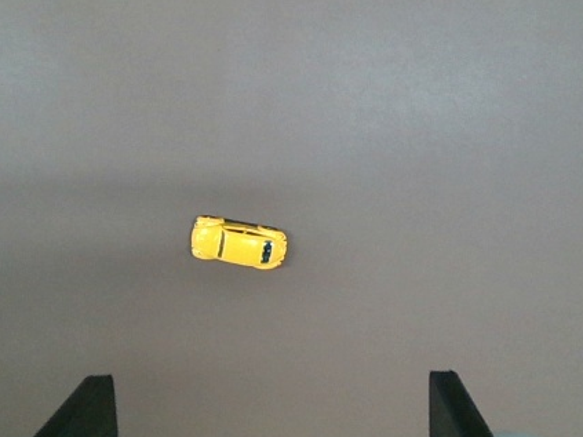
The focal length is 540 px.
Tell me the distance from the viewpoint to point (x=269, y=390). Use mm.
The camera is 646 millimeters from point (x=269, y=390).
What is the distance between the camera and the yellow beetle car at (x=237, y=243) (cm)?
Maybe 57.9 centimeters.
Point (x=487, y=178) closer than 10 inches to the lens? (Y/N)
N
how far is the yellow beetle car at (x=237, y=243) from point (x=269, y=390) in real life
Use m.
I get 0.192 meters.
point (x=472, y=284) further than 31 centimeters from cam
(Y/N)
Y
